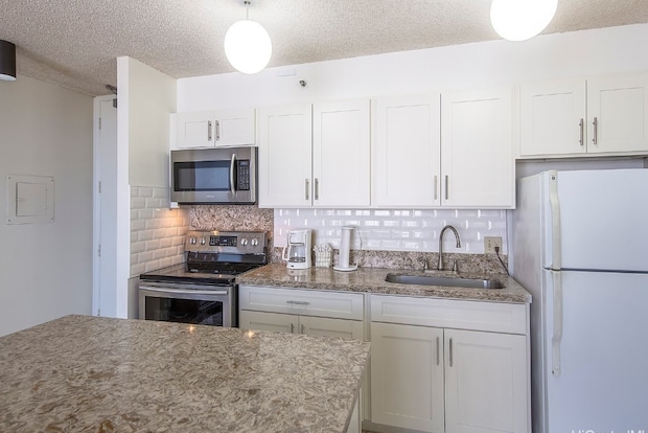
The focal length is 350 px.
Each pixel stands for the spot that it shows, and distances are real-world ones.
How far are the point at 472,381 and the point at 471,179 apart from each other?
113 cm

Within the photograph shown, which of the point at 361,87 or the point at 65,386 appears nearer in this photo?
the point at 65,386

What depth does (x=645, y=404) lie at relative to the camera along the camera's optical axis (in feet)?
5.21

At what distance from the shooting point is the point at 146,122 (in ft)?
8.31

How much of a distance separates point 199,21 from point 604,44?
2382mm

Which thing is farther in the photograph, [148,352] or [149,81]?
[149,81]

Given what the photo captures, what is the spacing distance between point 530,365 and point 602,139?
1.28 metres

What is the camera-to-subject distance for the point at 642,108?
190cm

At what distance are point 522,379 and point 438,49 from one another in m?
2.04

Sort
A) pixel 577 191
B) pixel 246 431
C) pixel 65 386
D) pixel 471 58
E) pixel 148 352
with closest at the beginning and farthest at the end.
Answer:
1. pixel 246 431
2. pixel 65 386
3. pixel 148 352
4. pixel 577 191
5. pixel 471 58

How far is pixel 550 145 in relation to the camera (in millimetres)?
2009

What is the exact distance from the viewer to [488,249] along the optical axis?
7.74ft

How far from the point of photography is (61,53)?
7.75 feet

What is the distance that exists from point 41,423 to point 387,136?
2048mm

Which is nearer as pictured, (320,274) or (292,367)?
(292,367)

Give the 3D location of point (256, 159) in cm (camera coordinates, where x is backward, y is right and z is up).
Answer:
(-250, -48, 40)

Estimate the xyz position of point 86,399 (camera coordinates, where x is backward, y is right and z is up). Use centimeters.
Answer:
(-79, -54, -41)

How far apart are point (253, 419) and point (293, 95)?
234cm

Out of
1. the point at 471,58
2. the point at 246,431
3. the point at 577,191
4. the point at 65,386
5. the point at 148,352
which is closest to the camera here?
the point at 246,431

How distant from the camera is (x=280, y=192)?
2459 millimetres

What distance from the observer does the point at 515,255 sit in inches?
87.1

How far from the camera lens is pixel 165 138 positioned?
2.72 m

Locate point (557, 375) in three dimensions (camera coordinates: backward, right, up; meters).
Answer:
(-1.66, 1.10, -0.75)
